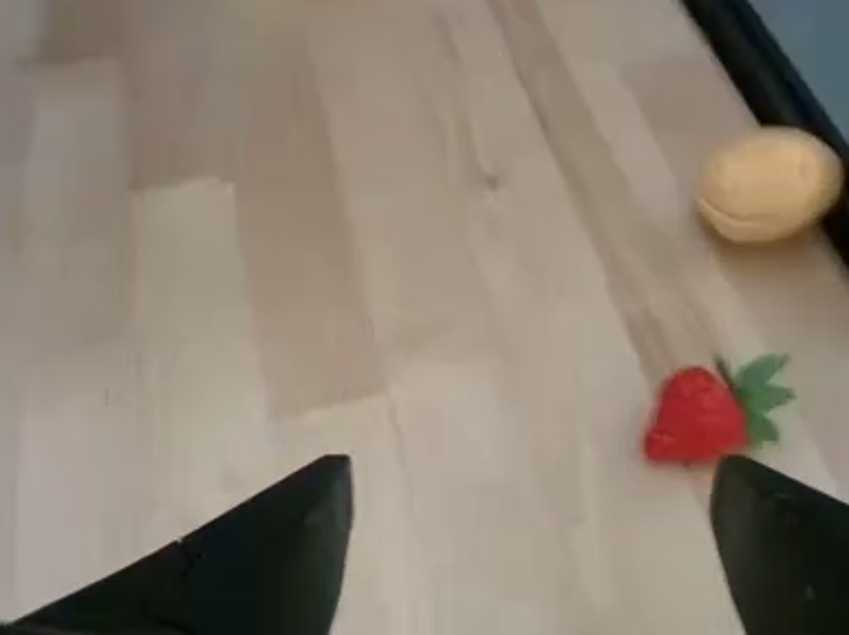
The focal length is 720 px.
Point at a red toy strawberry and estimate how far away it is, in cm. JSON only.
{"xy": [715, 404], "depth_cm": 22.5}
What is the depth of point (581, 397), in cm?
25.9
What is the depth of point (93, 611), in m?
0.06
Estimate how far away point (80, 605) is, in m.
0.06
